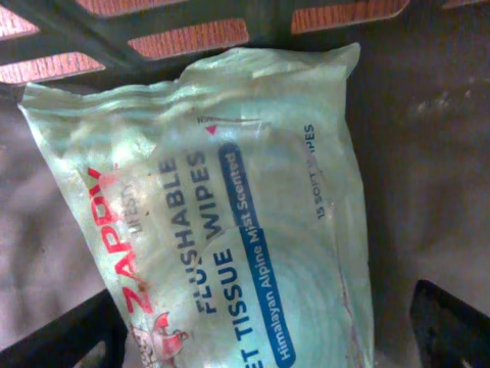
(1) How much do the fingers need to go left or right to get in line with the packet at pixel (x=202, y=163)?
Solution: left 1.4 centimetres
